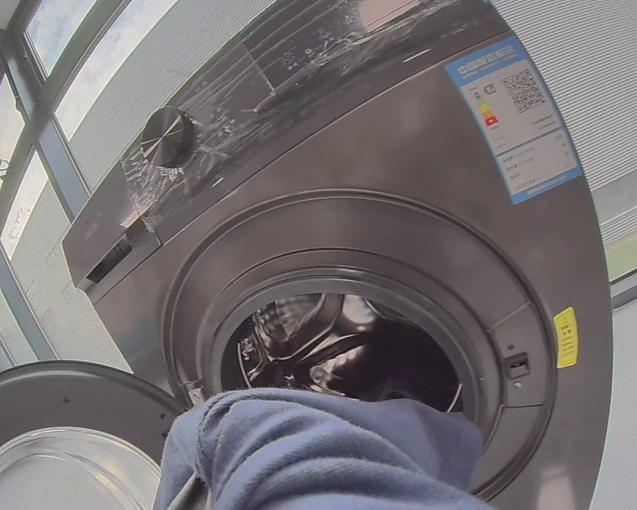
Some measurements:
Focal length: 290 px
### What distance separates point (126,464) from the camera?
0.237 m.

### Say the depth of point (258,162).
0.246 m.

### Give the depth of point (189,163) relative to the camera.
0.253 m.

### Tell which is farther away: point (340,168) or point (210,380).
Point (210,380).

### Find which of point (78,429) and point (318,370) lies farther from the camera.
Point (318,370).

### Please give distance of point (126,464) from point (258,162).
0.372 m.

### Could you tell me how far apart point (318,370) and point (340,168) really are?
0.531 m.

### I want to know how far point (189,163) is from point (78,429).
0.342 m.

